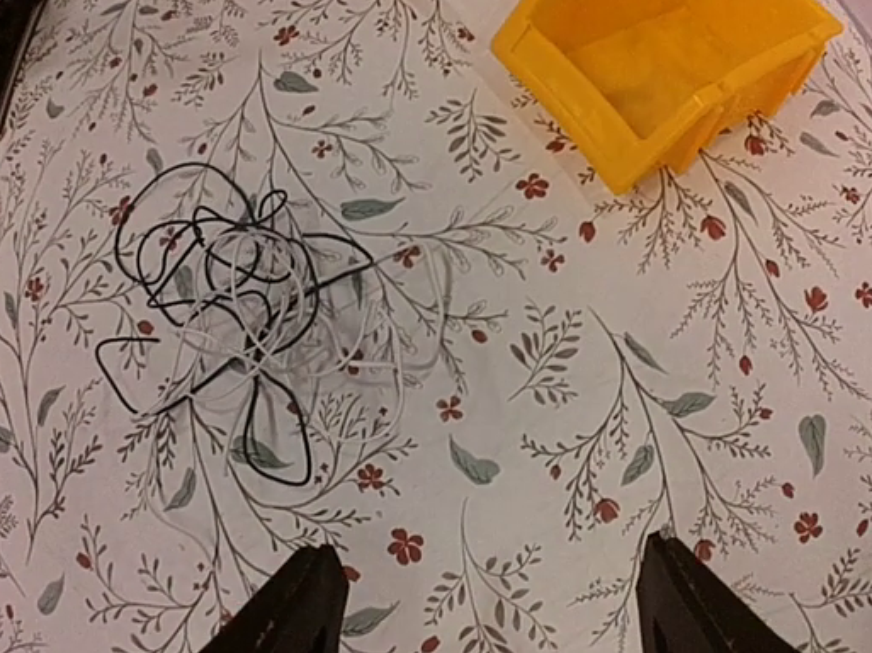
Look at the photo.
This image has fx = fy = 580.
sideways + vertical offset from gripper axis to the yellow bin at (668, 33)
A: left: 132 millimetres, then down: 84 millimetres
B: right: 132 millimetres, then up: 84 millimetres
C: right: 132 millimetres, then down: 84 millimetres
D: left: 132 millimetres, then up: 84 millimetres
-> B
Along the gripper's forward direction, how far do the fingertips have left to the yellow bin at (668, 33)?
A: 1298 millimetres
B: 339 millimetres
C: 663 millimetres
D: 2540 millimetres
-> B
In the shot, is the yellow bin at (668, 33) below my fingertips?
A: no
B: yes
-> A
